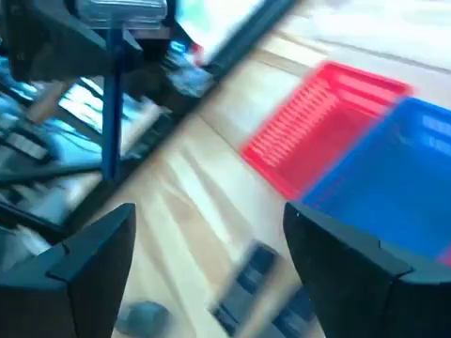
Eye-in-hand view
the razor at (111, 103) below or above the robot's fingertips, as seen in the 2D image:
above
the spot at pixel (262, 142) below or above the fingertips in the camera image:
above
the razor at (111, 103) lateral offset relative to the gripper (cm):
5 left
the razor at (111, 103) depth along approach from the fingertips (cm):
7
